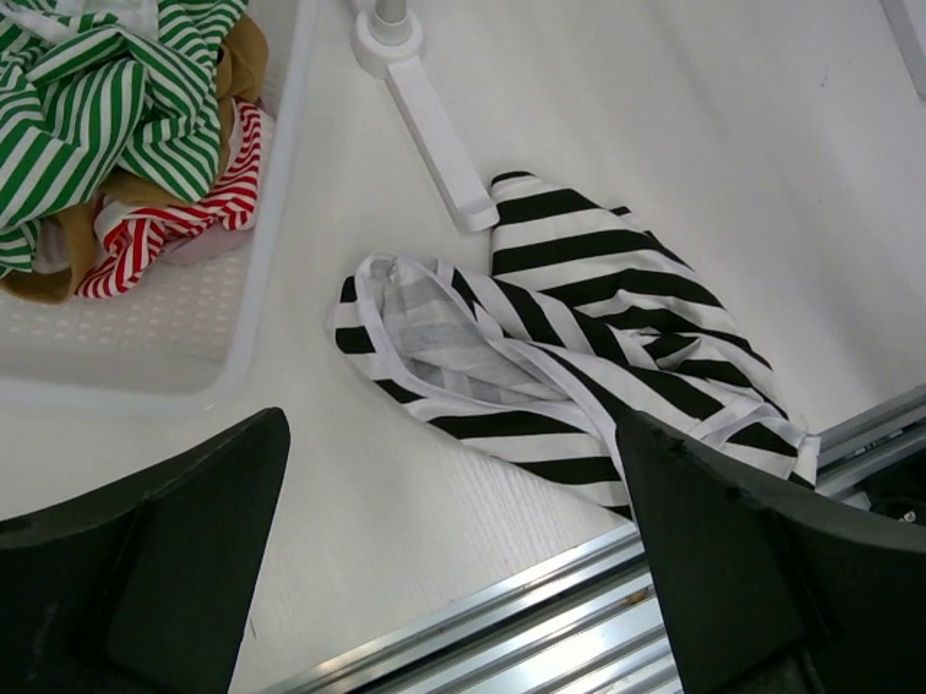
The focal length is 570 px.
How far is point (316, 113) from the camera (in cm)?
46.8
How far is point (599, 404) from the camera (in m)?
0.397
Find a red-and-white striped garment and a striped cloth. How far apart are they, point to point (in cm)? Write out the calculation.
Red-and-white striped garment: at (133, 234), depth ≈ 35.1 cm
Striped cloth: at (589, 324), depth ≈ 42.9 cm
Gap in the image plane ≈ 30.7 cm
Depth gap = 42.9 - 35.1 = 7.8 cm
Straight-line distance = √(gap in the image plane² + depth gap²) = √(30.7² + 7.8²) = 31.7 cm
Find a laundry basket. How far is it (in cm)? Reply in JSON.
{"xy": [165, 347], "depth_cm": 41.9}
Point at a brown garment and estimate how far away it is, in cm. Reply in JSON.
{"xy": [52, 288], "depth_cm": 36.7}
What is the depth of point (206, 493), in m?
0.101
